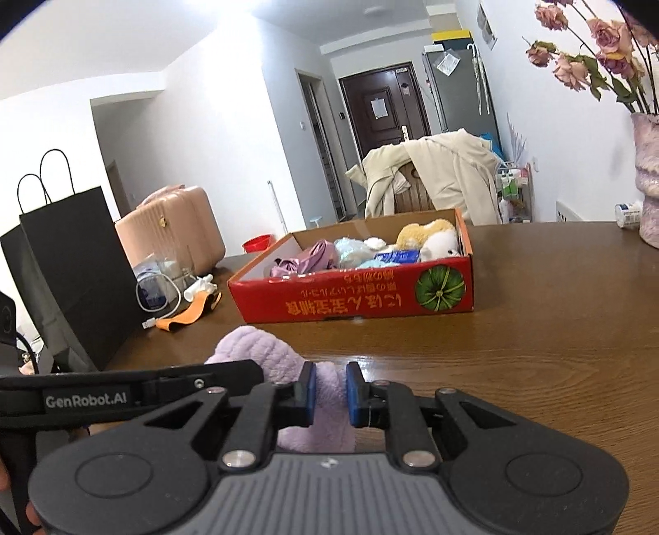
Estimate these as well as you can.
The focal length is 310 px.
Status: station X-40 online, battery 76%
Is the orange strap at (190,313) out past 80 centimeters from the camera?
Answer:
No
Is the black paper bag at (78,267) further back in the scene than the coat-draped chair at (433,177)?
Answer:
No
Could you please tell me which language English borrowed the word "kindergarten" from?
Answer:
English borrowed the word "kindergarten" from German.
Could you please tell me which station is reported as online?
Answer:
Station X-40
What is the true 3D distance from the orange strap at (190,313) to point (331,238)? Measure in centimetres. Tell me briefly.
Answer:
It comes to 30.7 centimeters.
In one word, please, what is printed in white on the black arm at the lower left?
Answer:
genrobot.ai
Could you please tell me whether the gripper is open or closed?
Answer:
The gripper is partly open, with a small gap between its fingertips.
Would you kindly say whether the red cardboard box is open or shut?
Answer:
The red cardboard box is open at the top.
